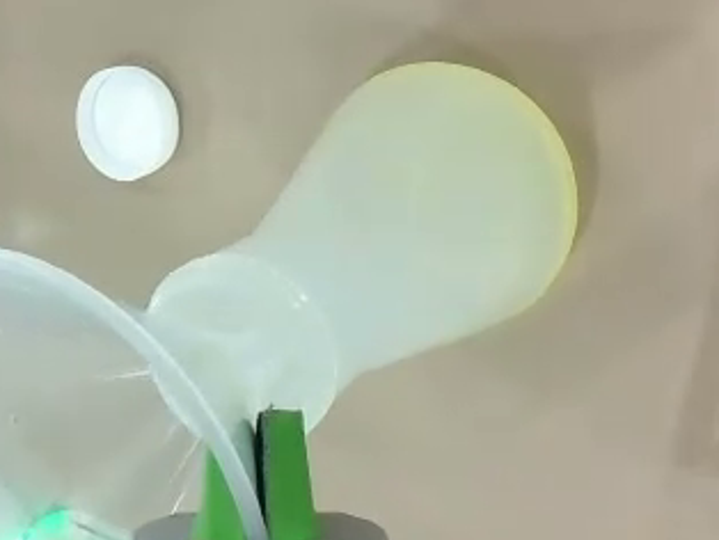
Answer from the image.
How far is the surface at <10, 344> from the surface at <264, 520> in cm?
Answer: 7.3 cm
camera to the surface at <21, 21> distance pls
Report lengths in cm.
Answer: 38.8 cm
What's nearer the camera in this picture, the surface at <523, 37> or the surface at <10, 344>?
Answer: The surface at <10, 344>
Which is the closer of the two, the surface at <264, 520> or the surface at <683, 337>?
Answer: The surface at <264, 520>
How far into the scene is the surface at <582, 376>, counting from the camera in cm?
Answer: 33.2 cm
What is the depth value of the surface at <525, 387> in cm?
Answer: 34.4 cm
